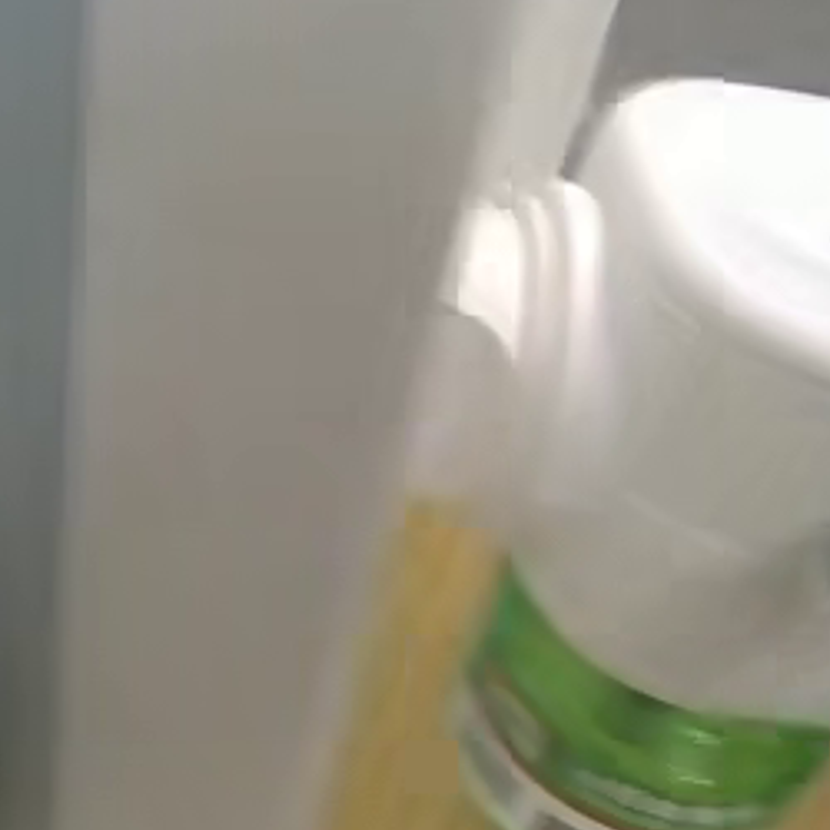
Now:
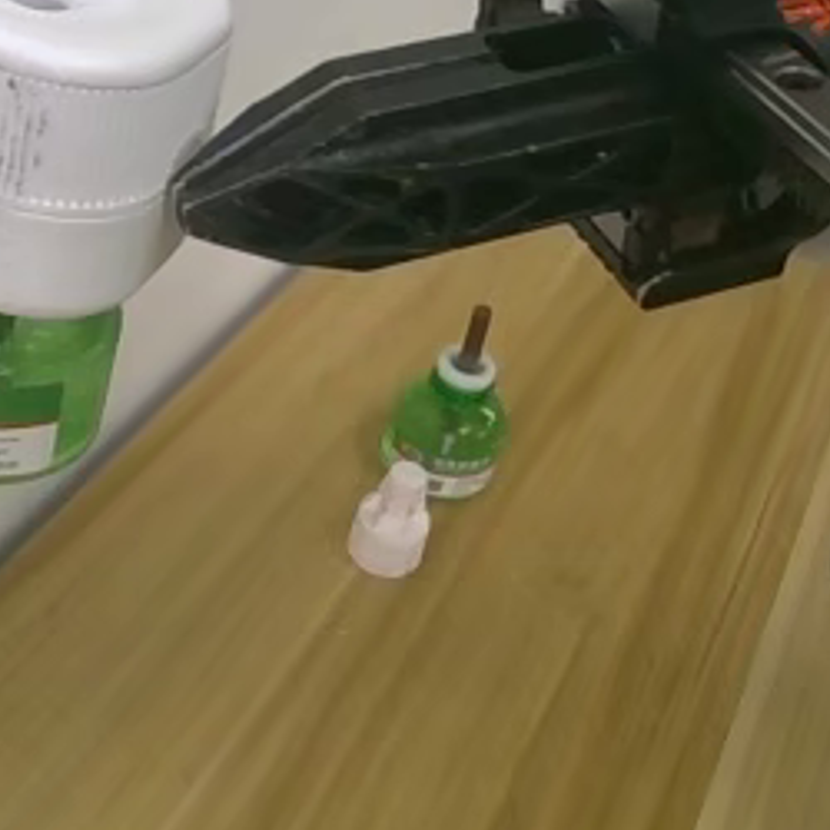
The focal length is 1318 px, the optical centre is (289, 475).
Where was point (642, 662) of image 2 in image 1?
out of view
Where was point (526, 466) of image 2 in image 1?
hidden
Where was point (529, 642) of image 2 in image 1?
out of view
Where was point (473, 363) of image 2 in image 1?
hidden
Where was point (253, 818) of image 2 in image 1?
out of view
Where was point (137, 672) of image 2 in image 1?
out of view
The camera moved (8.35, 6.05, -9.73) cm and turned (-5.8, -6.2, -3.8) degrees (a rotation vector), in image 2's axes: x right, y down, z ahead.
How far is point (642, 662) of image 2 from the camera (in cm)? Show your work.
Match in image 1: out of view, so can't triangulate
Depth by eye ~ 45.6 cm
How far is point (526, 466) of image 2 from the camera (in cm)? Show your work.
Match in image 1: hidden, so can't triangulate
Depth by eye ~ 52.0 cm
